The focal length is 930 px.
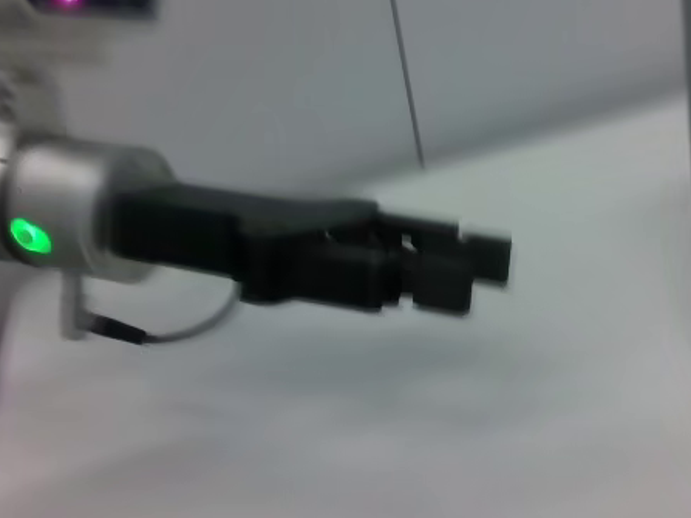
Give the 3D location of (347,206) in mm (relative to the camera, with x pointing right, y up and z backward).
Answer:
(1, 22, -386)

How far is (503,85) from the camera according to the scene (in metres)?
0.74

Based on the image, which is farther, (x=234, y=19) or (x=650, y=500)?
(x=234, y=19)

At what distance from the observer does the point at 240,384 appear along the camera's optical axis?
0.54 metres

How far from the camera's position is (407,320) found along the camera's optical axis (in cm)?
55.9

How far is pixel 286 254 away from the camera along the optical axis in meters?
0.36

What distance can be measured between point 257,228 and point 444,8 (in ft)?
1.31

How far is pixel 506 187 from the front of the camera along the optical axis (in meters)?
0.69

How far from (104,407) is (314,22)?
0.32m

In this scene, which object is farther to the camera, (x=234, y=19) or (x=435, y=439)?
(x=234, y=19)

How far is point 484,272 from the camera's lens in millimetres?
387

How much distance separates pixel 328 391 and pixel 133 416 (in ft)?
0.37

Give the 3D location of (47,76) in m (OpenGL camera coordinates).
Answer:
(-0.129, 0.079, -0.410)

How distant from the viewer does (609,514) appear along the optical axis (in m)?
0.39

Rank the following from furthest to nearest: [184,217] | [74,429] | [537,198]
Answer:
[537,198], [74,429], [184,217]

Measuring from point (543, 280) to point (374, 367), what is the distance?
0.400 ft

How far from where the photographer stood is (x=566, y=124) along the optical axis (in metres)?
0.76

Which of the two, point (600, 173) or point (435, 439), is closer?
point (435, 439)

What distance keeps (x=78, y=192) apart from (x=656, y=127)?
0.50 m

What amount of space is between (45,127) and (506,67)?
41.8 cm

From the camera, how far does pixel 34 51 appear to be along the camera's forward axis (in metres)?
0.40

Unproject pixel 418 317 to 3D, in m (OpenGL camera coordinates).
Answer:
(0.043, -0.035, -0.560)

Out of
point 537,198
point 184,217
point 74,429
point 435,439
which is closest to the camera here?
point 184,217
